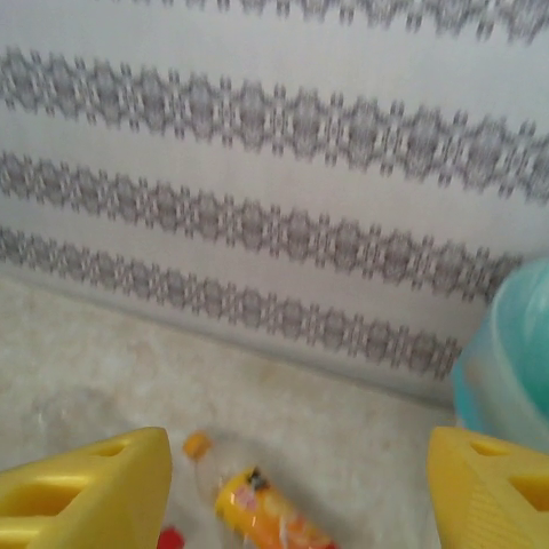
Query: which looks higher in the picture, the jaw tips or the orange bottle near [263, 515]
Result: The jaw tips
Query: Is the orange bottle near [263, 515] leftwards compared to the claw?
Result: Yes
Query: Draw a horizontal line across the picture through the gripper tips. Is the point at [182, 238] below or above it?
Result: Above
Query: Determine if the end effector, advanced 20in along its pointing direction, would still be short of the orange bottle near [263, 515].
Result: No
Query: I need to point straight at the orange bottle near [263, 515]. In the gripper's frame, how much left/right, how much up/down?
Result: 1.2in to the left / 12.2in down
